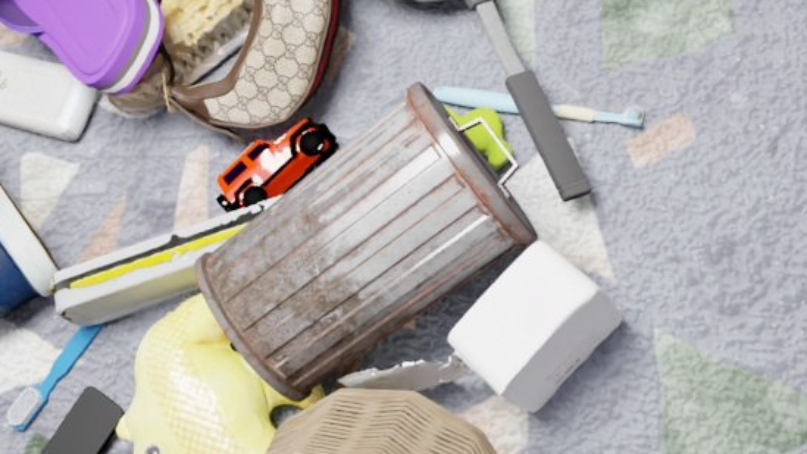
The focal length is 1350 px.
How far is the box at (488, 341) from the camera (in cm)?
89.7
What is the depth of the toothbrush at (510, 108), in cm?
98.8
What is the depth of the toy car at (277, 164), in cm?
102.2
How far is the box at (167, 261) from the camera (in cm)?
100.9
